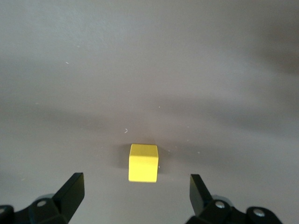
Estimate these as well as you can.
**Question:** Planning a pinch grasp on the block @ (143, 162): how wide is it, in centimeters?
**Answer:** 5.0 centimeters

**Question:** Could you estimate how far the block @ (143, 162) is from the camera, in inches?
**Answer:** 12.2 inches

